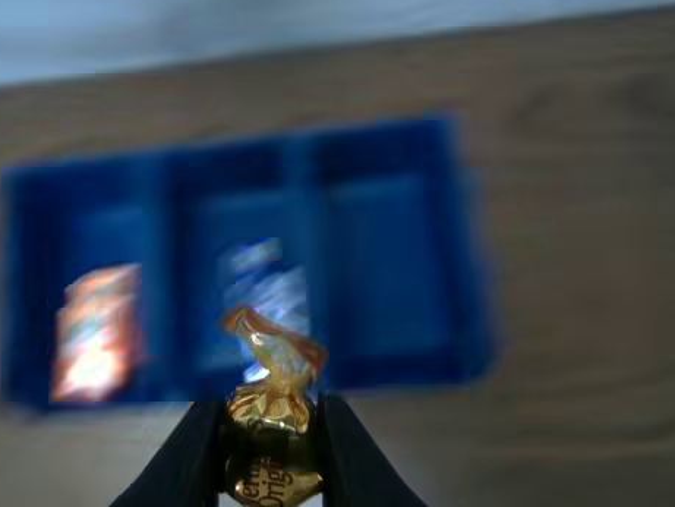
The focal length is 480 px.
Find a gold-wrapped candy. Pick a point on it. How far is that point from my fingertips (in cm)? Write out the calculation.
Where the fingertips would meet: pixel (281, 395), depth ~ 9.9 cm
Gold-wrapped candy: pixel (271, 469), depth ~ 8.1 cm
Forward = object depth - fingertip depth = 8.1 - 9.9 = -1.8 cm
Right of the fingertips ~ -0.2 cm
Down from the fingertips ~ 0.7 cm
Straight-line distance = sqrt(forward**2 + right**2 + down**2) = sqrt((-1.8)**2 + (-0.2)**2 + 0.7**2) = 1.9 cm
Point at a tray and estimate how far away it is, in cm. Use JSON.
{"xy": [349, 191], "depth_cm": 38.1}
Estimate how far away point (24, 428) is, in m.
0.358
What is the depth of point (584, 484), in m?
0.318
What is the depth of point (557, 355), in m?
0.341
